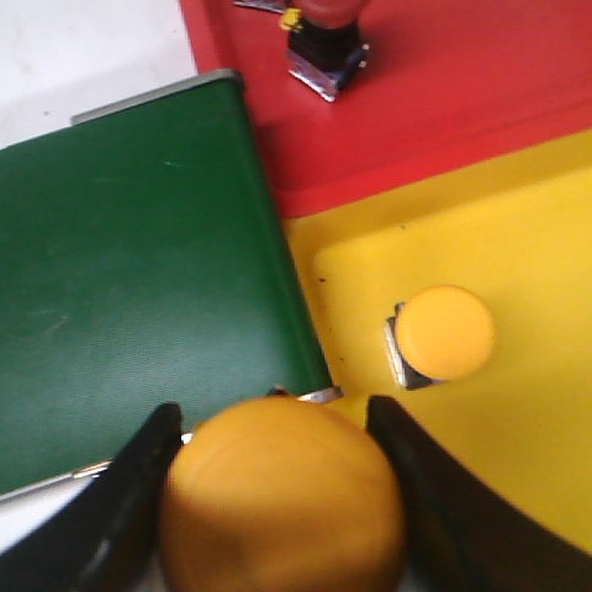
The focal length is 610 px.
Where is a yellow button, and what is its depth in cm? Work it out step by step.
Position in the image: (443, 326)
Edge pixels: (395, 333), (493, 333)
Apparent span = 493 - 395 = 98 px
Real span ≈ 3.8 cm
Distance from the camera = focal length × real span / apparent span = 610 × 3.8 / 98 = 23.7 cm
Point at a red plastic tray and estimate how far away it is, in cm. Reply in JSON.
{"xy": [468, 83], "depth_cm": 34.2}
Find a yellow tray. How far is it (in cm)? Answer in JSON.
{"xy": [553, 228], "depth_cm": 32.2}
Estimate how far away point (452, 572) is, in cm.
6.7
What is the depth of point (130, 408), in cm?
25.0
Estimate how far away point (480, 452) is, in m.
0.300
